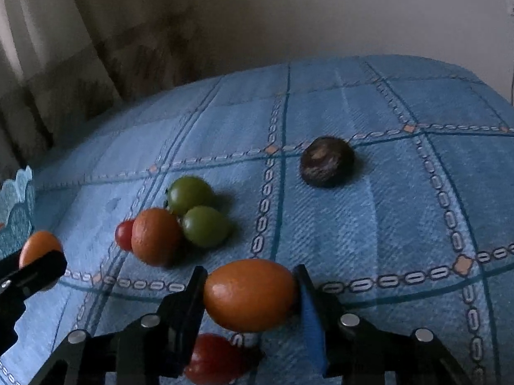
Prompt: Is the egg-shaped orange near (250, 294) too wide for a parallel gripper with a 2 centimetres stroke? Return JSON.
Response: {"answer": true}

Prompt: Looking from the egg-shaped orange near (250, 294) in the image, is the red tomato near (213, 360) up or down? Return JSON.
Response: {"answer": "down"}

